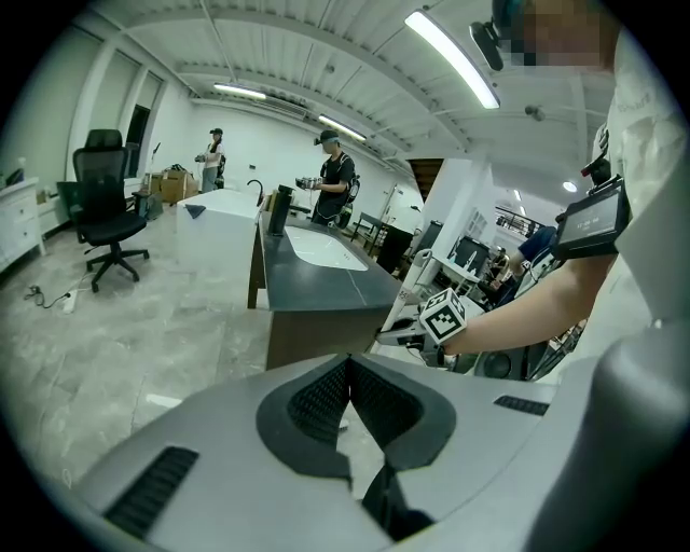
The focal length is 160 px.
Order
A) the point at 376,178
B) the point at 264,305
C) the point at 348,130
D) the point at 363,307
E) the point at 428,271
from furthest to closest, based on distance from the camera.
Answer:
1. the point at 376,178
2. the point at 348,130
3. the point at 428,271
4. the point at 264,305
5. the point at 363,307

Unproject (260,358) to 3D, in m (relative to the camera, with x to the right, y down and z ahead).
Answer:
(-0.506, 0.493, 0.842)

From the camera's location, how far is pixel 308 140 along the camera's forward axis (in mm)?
3556

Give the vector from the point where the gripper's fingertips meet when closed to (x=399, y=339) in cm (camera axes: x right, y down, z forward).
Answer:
(10.6, 8.3, 21.6)

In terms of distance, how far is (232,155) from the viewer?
3.041 metres

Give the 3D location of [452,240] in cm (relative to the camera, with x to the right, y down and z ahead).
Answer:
(167.8, -54.5, 229.3)

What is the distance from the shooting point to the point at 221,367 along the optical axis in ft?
2.259

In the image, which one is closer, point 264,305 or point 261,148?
point 264,305

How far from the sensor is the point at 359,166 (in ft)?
14.092

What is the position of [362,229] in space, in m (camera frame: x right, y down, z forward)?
(0.443, -1.224, 4.211)

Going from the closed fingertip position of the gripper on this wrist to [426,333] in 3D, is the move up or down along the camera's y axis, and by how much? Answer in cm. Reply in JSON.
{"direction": "down", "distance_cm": 6.1}

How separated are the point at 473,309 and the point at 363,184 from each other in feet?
14.592

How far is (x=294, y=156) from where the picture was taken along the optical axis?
3.662m

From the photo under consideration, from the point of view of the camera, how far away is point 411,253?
3180mm

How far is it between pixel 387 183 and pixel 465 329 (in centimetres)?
557.6

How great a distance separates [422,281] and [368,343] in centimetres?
219.8

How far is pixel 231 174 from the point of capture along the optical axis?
3266 mm

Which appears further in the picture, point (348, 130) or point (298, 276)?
point (348, 130)

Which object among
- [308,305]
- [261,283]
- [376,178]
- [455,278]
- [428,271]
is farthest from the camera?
[376,178]

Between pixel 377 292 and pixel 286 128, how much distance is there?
16.218 ft

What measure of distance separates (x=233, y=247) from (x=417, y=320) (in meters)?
1.569

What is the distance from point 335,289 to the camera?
0.396m

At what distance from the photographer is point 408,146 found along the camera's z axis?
316.8cm

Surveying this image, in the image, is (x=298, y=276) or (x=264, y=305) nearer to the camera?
(x=298, y=276)

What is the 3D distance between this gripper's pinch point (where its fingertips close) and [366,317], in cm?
41.7

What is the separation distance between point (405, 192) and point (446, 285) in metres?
4.096

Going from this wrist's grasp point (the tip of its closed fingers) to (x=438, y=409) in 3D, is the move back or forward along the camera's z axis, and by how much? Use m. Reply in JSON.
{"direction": "back", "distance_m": 0.059}
